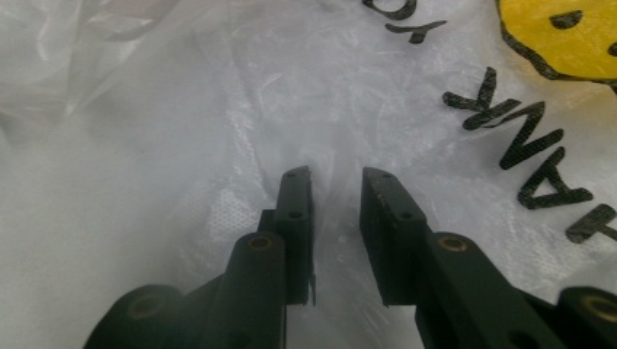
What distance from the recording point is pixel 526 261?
4.08 inches

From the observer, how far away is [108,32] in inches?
5.10

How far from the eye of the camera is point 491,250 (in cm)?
9.8

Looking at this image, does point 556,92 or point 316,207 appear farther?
point 556,92

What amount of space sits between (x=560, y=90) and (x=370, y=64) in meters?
0.079

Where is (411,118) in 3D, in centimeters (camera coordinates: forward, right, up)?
(12.5, 4.1, 2.2)

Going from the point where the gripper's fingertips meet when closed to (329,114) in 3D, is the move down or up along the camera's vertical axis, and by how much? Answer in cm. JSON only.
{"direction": "up", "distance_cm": 2.7}

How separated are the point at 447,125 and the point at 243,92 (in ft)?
0.260

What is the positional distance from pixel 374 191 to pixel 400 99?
59mm

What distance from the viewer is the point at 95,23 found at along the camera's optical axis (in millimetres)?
138

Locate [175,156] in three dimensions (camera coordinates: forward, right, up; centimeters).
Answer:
(10.3, -4.3, 0.6)

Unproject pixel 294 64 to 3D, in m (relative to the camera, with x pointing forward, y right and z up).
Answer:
(0.121, -0.005, 0.042)

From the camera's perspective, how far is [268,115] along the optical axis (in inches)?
4.34

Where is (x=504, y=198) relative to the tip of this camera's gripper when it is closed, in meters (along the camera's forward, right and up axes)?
(0.004, 0.064, -0.002)

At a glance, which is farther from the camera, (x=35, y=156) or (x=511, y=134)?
(x=511, y=134)

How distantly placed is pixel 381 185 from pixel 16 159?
11.4cm

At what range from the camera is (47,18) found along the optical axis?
0.456 feet

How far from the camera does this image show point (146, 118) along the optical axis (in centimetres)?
10.9

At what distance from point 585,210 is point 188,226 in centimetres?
14.1

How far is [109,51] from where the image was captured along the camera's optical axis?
4.74 inches

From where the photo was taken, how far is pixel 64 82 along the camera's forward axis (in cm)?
11.4

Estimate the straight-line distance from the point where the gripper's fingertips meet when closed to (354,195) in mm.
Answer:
15

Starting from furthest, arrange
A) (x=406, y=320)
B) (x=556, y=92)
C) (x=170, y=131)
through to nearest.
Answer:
1. (x=556, y=92)
2. (x=170, y=131)
3. (x=406, y=320)

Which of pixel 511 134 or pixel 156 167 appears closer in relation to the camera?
pixel 156 167

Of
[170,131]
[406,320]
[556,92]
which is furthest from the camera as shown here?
[556,92]

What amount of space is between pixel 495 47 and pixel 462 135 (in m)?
0.052

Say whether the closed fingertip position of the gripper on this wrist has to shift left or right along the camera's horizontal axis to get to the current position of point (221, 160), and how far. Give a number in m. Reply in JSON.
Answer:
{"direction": "left", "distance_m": 0.037}
